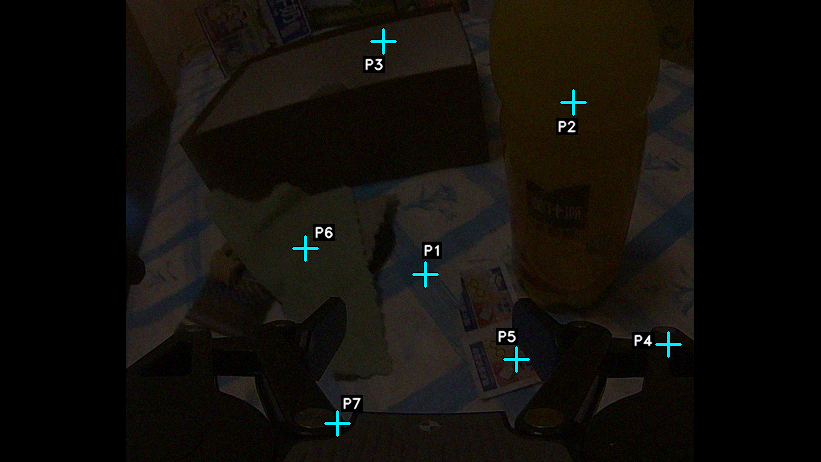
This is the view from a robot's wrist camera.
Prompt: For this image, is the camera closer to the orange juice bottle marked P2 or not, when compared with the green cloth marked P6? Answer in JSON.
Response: {"value": true}

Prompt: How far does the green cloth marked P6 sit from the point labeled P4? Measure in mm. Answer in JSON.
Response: {"value_mm": 312}

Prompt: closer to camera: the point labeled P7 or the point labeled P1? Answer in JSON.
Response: {"value": "point labeled P7"}

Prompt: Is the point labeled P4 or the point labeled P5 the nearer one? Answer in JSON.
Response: {"value": "point labeled P4"}

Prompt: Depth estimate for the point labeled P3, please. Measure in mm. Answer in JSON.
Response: {"value_mm": 536}

